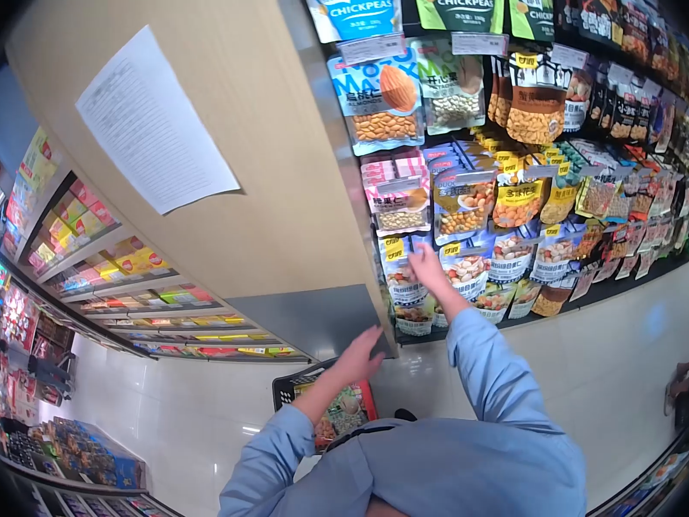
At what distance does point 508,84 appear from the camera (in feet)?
1.37

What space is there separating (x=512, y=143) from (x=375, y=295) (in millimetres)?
584

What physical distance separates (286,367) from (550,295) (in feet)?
5.18

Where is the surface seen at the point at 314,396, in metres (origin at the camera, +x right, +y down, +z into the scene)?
(-0.059, 0.265, 0.457)

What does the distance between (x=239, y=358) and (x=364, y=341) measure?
1.27 m

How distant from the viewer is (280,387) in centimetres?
108.0

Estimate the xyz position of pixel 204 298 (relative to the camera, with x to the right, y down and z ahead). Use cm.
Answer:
(-52.2, 15.1, 87.9)

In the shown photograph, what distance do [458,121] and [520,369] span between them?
0.57 meters

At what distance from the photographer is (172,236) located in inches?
19.00

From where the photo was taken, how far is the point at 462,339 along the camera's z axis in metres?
0.44

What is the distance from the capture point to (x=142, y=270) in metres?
0.72

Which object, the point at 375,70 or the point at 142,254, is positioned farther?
the point at 142,254

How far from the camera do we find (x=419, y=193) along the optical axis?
66.0cm

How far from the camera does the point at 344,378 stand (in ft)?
1.63

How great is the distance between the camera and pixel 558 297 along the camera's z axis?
103.7 cm

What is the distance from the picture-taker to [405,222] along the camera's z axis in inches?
29.61

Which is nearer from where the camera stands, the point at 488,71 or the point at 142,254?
the point at 488,71

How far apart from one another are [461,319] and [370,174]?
1.327 ft

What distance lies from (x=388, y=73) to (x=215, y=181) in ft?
1.24

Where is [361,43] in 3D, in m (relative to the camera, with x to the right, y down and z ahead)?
(0.024, -0.315, 0.290)
